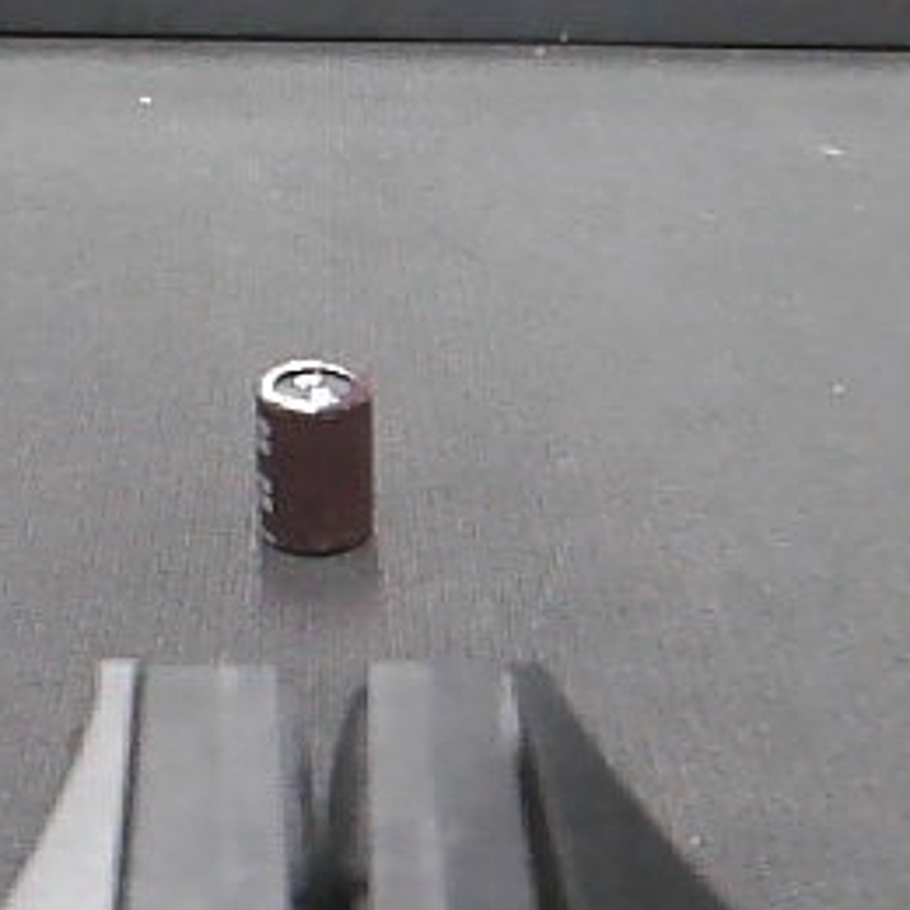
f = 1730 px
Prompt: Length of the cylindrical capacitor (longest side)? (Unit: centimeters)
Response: The true length of the cylindrical capacitor, not its pixel size, is 4.8 cm.

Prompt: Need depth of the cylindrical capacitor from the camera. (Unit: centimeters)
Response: The estimated depth of the cylindrical capacitor from the camera is 41.9 cm.

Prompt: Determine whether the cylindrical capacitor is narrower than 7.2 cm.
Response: Yes

